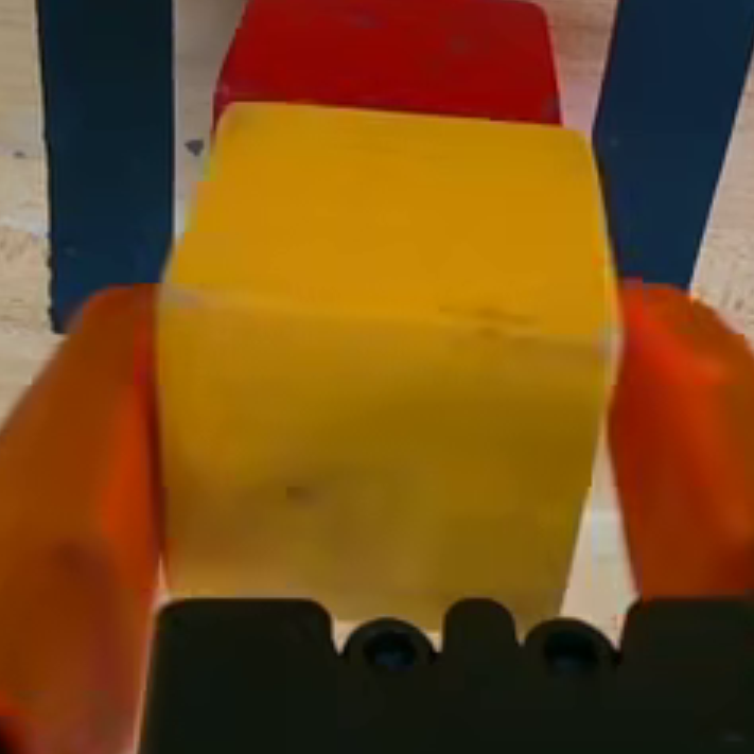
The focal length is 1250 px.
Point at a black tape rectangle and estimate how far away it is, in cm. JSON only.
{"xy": [97, 42], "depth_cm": 18.2}
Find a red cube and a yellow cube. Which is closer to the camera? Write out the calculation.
Red cube: at (386, 49), depth ≈ 15.3 cm
Yellow cube: at (386, 364), depth ≈ 10.8 cm
Comparison: 10.8 < 15.3
Closer: yellow cube
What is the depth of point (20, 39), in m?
0.18
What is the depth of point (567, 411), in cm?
10.9
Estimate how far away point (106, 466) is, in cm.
10.9
